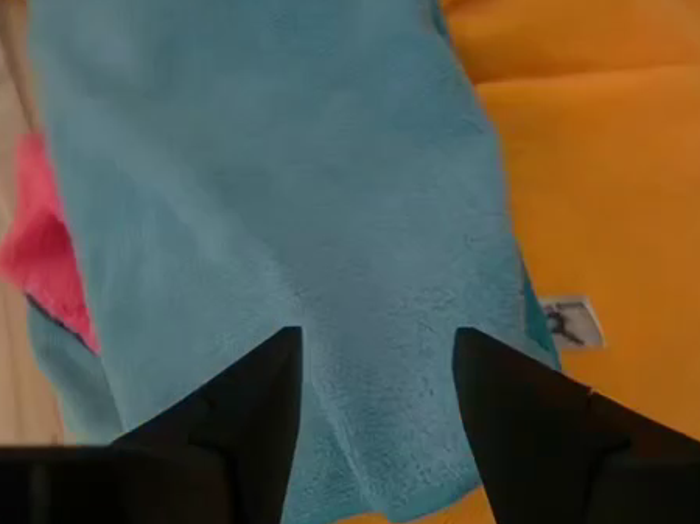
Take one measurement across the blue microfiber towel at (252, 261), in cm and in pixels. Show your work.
Physical size ≈ 16.9 cm
Edges: (78, 262), (520, 260)
Size in the image = √((520 − 78)² + (262 − 260)²) = 442 px
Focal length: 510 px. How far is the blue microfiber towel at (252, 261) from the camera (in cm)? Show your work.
Distance = focal length × physical size / size in the image = 510 × 16.9 / 442 = 19.5 cm
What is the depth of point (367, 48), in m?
0.176
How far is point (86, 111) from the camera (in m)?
0.196
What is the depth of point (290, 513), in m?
0.177
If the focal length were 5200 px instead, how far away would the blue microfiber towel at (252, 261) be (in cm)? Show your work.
Distance = focal length × physical size / size in the image = 5200 × 16.9 / 442 = 198.8 cm
